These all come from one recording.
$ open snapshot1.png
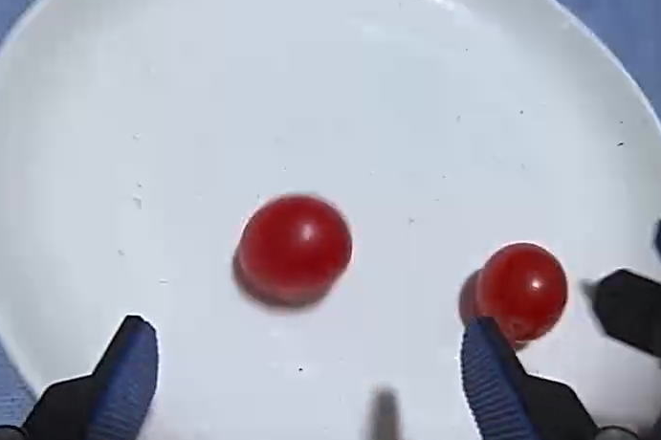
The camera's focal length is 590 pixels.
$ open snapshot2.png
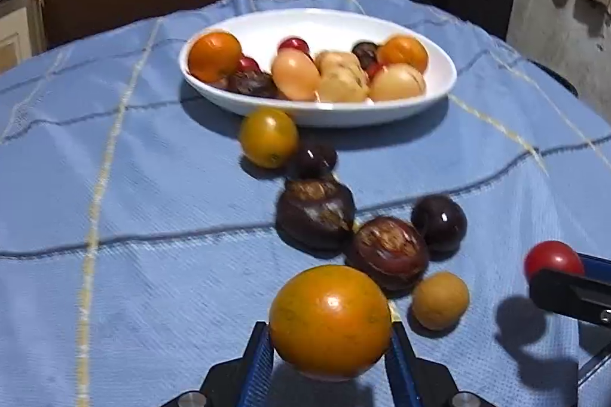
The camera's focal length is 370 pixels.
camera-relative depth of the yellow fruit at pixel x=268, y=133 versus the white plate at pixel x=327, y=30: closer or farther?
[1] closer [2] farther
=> [1]
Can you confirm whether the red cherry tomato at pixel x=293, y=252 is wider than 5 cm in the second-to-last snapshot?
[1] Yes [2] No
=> [2]
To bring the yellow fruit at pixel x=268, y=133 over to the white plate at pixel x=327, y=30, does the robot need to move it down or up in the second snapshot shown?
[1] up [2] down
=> [1]
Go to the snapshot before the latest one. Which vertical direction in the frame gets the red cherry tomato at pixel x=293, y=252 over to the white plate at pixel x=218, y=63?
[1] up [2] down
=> [1]
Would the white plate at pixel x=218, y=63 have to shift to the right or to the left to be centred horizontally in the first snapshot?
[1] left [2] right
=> [2]
